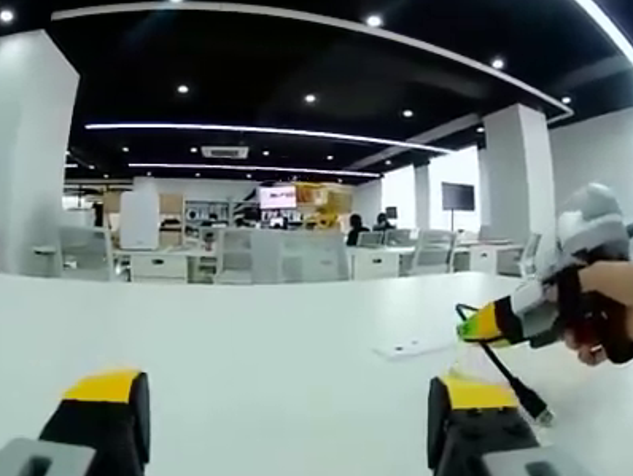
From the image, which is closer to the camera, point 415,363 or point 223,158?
point 415,363

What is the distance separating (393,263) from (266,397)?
2.39 m

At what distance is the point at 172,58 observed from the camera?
3037 millimetres

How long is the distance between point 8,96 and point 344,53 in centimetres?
324.6

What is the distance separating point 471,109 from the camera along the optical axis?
439.8 centimetres

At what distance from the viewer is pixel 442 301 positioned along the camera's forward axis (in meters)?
0.71

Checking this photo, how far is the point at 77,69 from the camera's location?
9.197 feet

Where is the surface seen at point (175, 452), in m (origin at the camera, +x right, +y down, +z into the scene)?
(-0.094, 0.154, 0.186)

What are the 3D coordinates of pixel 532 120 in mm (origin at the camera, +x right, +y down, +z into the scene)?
(2899, -1473, 3570)

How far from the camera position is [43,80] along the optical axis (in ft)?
5.95

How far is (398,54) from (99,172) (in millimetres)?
4813

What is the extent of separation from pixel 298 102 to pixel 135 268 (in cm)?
337.2

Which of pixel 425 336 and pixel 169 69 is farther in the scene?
pixel 169 69

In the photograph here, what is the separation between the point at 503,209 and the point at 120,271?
4292mm

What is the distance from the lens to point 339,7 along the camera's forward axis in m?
2.45

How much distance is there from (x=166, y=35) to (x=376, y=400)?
11.552 ft

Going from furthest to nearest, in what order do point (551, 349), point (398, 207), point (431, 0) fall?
point (398, 207), point (431, 0), point (551, 349)

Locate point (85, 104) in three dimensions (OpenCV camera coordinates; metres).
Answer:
(-3.279, -1.885, 3.668)

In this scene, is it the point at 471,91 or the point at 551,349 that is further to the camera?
the point at 471,91

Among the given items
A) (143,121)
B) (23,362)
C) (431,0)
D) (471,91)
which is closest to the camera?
(23,362)

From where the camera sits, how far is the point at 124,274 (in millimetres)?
2019

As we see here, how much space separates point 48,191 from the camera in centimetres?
220.3

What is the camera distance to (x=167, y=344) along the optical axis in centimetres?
40.7
